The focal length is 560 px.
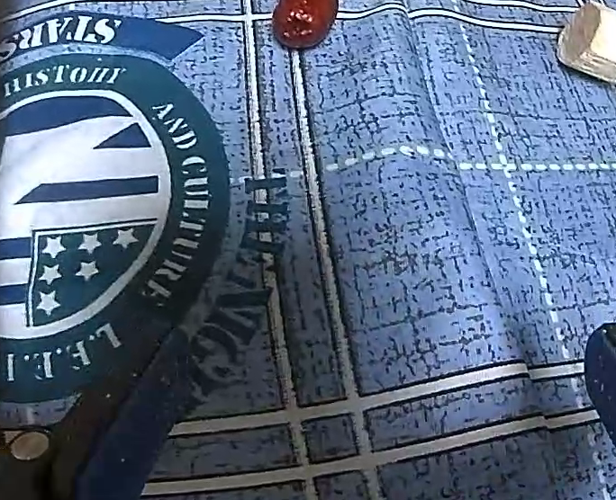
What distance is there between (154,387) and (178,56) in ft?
0.41

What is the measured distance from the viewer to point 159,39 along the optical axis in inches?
7.22

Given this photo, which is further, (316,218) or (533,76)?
(533,76)

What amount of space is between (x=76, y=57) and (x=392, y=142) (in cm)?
11.7

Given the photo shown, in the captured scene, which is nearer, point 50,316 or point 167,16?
point 50,316

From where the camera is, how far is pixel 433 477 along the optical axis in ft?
0.42

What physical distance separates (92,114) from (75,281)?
5.7cm

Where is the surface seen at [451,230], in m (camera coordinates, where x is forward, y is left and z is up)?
(0.154, -0.041, 0.005)

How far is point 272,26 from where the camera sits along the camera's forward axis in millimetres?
181

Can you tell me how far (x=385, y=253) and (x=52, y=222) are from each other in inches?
3.84

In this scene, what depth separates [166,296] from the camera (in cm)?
14.6

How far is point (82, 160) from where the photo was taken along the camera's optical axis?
0.16 metres

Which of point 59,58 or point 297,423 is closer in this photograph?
point 297,423

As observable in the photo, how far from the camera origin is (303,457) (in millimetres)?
131

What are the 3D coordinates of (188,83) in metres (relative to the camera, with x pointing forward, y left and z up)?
(0.177, 0.041, 0.054)

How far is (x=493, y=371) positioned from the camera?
13.5cm

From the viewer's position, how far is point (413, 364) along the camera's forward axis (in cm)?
14.0
